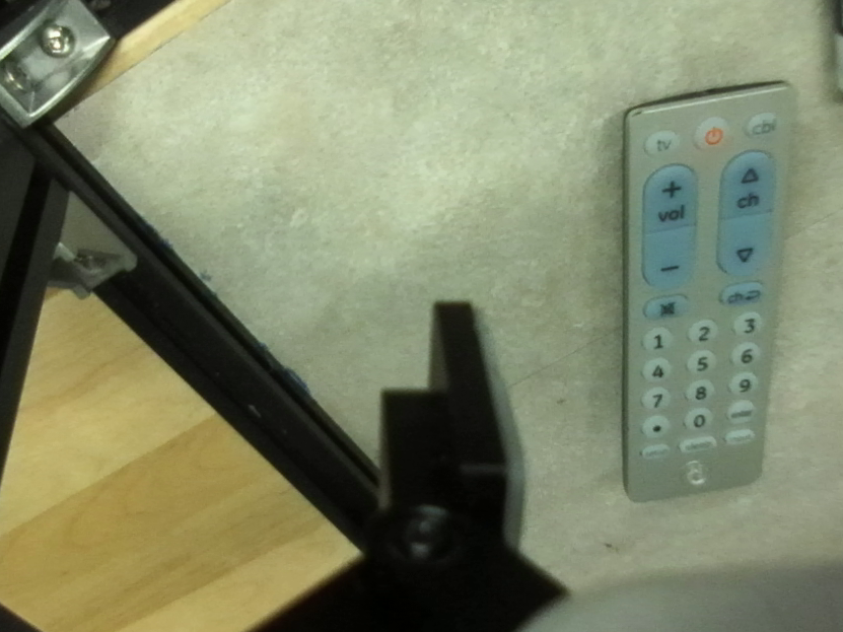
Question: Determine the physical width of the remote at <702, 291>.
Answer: 48 mm.

